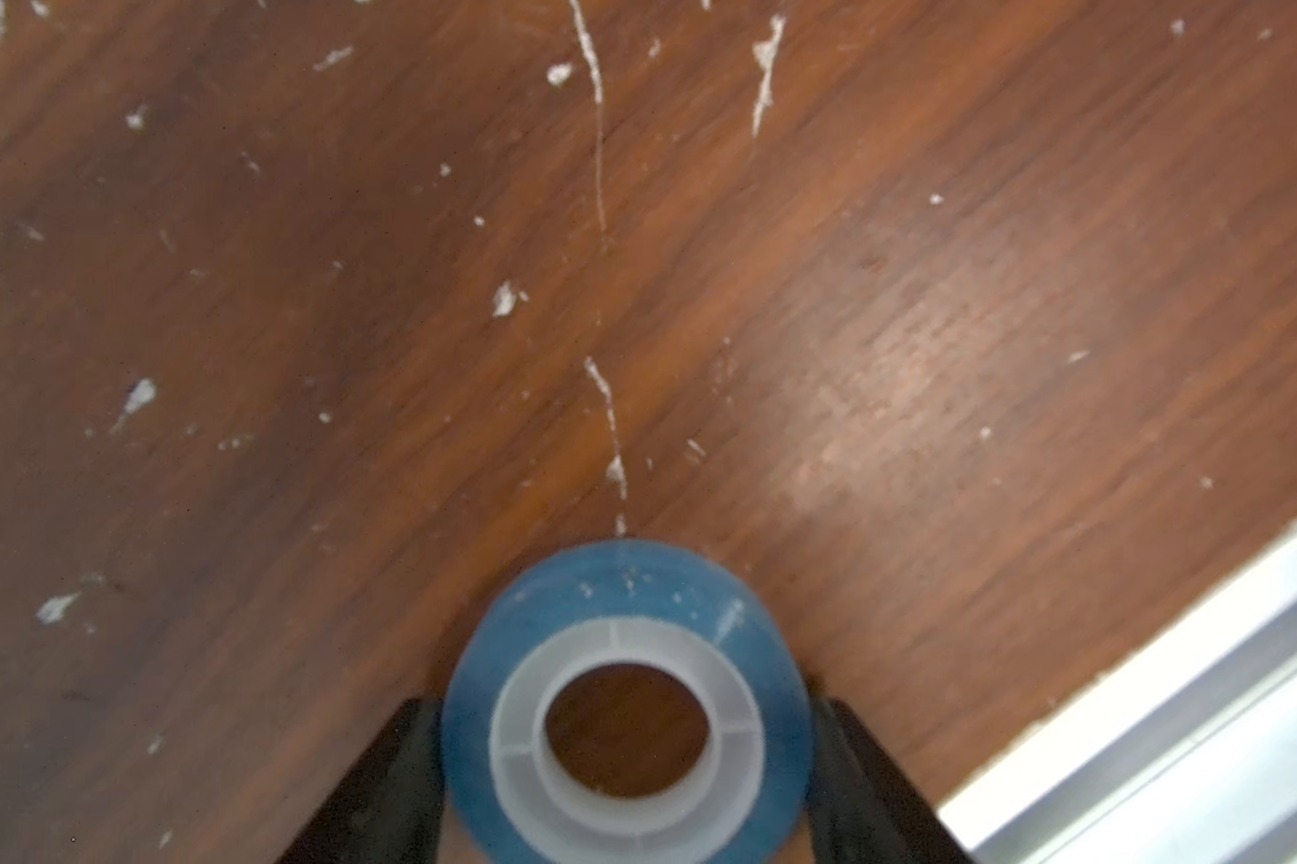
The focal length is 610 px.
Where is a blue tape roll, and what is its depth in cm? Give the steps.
Location: (631, 588)
Edge pixels: (445, 701), (807, 701)
Apparent span = 807 − 445 = 362 px
Actual span ≈ 5.1 cm
Distance = focal length × actual span ÷ apparent span = 610 × 5.1 ÷ 362 = 8.6 cm
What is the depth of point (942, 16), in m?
0.084
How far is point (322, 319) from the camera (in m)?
0.088
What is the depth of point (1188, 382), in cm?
9.0
